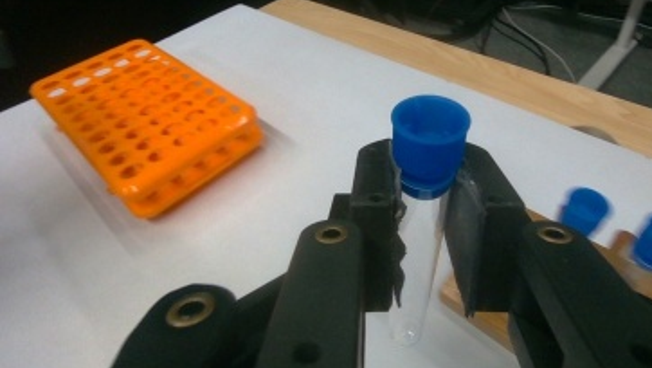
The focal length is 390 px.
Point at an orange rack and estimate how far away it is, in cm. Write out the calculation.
Location: (161, 130)
Endpoints: (88, 161), (197, 73)
Size in pixels = sqrt((197 - 88)^2 + (161 - 73)^2) = 140 px
Physical size: about 12.7 cm
Depth = focal length * physical size / size in pixels = 390 * 12.7 / 140 = 35.4 cm
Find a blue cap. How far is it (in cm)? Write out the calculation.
Location: (431, 119)
Endpoints: (430, 96), (430, 197)
Size in pixels = 197 - 96 = 101 px
Physical size: about 2.2 cm
Depth = focal length * physical size / size in pixels = 390 * 2.2 / 101 = 8.5 cm
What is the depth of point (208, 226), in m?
0.316
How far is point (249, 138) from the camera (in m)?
0.357
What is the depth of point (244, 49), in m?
0.523
